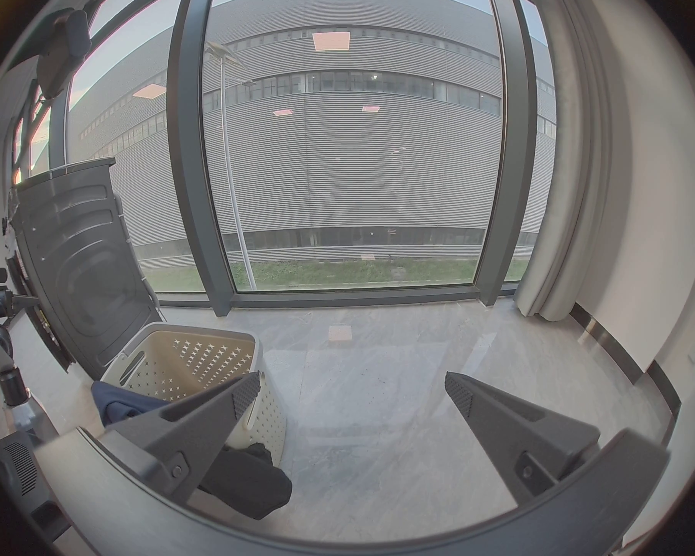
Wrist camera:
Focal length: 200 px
### Find the distance between point (x=491, y=232) and the camera.
Approximately 0.919 metres.

### If I'm looking through this camera, how far away is point (x=247, y=145)?
About 0.709 metres.

### is point (x=444, y=318) more distant from the lens than point (x=194, y=194)
Yes or no?
Yes.

### How far from the camera would you say point (x=309, y=172) is?
That's 0.793 metres.

### Is the gap between the camera and point (x=427, y=132) smaller than 1.5 metres? Yes or no?
Yes.

### Camera distance of point (x=267, y=226)?
It's about 0.900 metres away.

### Not the pixel distance, the real one: how far is point (x=427, y=132) from point (x=309, y=172)?
I get 0.553 metres.

